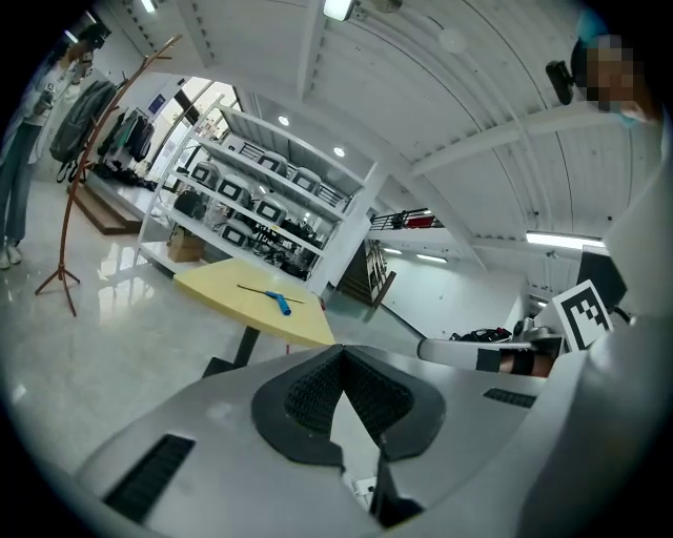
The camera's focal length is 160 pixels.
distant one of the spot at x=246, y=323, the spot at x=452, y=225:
spot at x=452, y=225
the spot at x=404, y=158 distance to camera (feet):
7
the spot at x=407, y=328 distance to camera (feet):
14
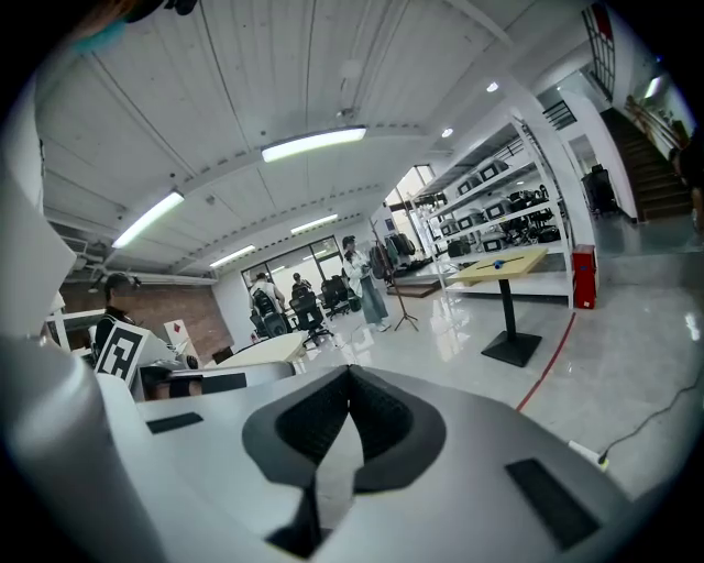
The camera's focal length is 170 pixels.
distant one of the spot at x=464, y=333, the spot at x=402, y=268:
spot at x=402, y=268
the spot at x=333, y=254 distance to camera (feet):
18
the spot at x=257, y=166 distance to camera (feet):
5
